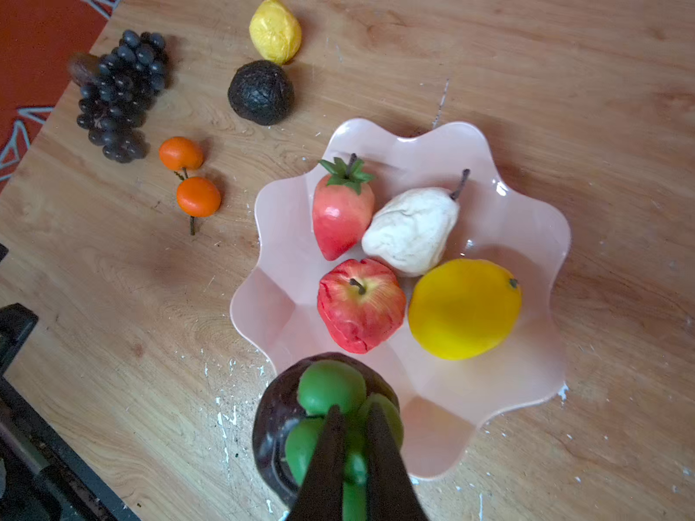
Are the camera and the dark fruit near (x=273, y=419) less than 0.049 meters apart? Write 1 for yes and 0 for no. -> 0
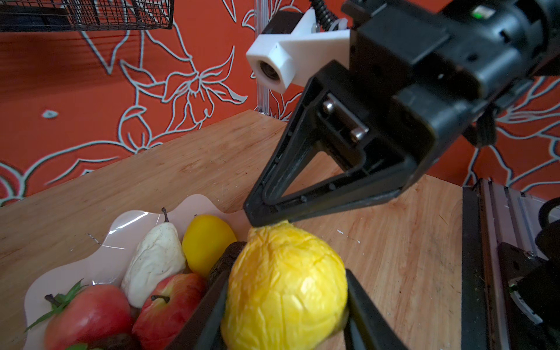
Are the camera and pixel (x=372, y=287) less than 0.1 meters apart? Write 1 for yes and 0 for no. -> 0
